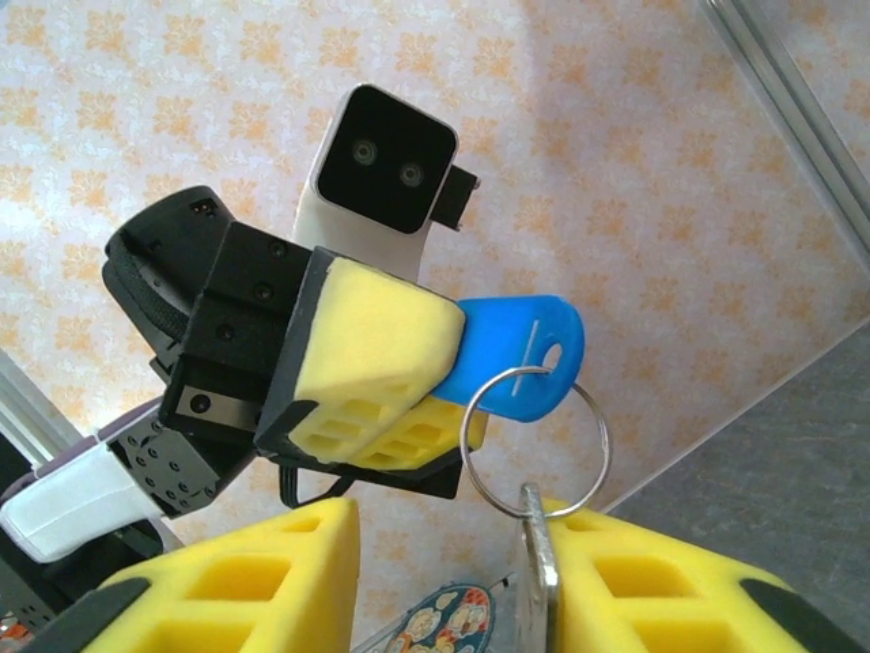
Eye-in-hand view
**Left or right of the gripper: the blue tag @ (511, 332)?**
Right.

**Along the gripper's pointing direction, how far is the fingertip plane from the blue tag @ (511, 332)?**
1.8 centimeters.

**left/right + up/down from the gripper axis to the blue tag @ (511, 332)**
1.3 centimeters right; 2.8 centimeters up.

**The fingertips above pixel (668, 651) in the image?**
Yes.

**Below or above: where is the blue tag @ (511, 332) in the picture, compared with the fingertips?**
Above.

